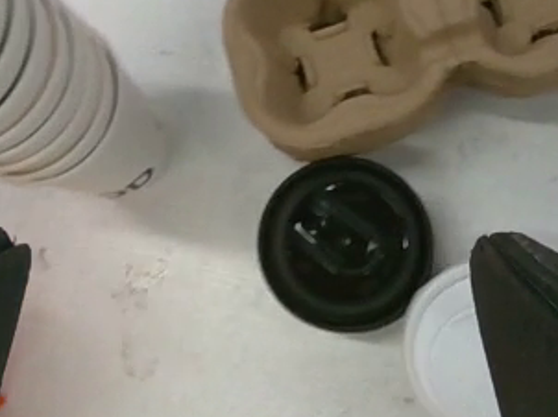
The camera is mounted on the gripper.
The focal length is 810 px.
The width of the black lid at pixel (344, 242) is 9 cm.
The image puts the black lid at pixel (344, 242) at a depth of 40 cm.
